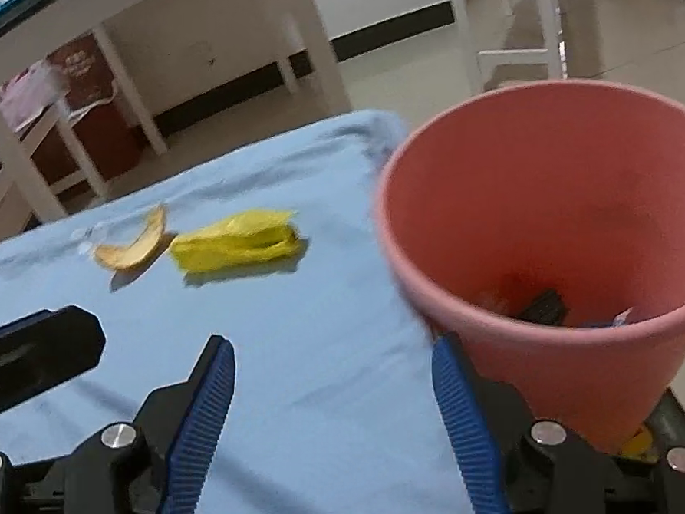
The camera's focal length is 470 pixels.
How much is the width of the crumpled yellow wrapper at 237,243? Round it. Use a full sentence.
The breadth of the crumpled yellow wrapper at 237,243 is about 4 centimeters.
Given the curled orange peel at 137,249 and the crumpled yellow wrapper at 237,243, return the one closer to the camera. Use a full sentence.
Comparing how far the curled orange peel at 137,249 and the crumpled yellow wrapper at 237,243 are from the camera, the nearer is the crumpled yellow wrapper.
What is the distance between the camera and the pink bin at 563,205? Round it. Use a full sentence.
The distance from the camera to the pink bin at 563,205 is 35 centimeters.
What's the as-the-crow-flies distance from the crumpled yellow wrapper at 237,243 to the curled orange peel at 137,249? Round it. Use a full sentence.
The straight-line distance between the crumpled yellow wrapper at 237,243 and the curled orange peel at 137,249 is 12 centimeters.
